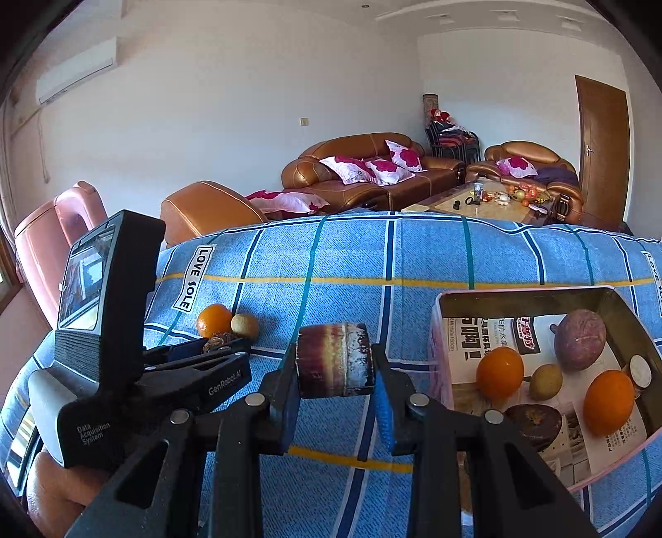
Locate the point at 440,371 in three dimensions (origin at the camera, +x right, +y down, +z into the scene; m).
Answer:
(0.062, 0.050, 0.133)

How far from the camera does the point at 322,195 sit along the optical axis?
1864 mm

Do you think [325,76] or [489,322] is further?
[325,76]

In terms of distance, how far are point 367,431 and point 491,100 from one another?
4.438 metres

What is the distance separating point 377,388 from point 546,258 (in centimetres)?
23.7

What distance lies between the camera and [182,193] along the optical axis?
1.029 m

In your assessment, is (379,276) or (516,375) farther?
(379,276)

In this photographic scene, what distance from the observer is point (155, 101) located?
1279 millimetres

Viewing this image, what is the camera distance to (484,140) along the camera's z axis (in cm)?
298.1

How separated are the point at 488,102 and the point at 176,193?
4214 mm

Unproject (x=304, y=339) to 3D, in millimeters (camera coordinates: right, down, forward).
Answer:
(-12, 23, 106)

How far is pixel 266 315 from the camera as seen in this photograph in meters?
0.247

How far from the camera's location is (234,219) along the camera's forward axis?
944 mm

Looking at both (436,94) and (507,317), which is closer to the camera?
(507,317)

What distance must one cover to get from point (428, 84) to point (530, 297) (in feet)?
15.557

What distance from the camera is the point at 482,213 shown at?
1248 mm

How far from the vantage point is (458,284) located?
0.706ft
